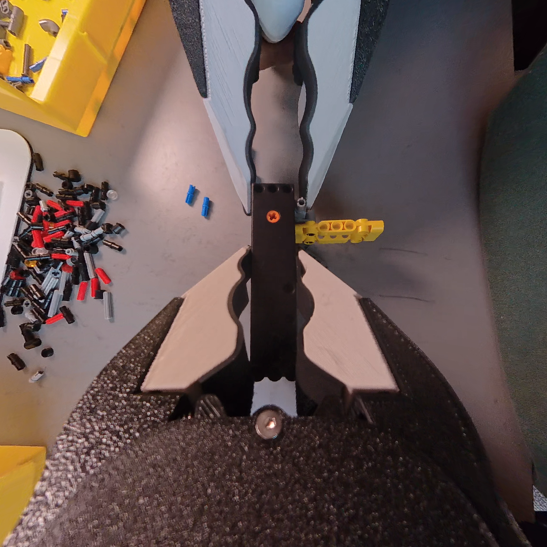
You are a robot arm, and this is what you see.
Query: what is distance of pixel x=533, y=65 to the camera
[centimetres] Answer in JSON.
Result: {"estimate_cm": 14.2}
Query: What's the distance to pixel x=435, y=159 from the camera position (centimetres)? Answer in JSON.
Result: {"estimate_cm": 19.1}
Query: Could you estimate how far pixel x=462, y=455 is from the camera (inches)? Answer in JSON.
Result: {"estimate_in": 2.0}
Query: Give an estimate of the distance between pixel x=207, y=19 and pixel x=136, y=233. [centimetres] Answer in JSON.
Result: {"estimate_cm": 15.7}
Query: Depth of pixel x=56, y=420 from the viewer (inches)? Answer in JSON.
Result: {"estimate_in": 7.8}
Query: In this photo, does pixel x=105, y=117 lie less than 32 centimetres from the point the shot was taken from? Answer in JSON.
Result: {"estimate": true}
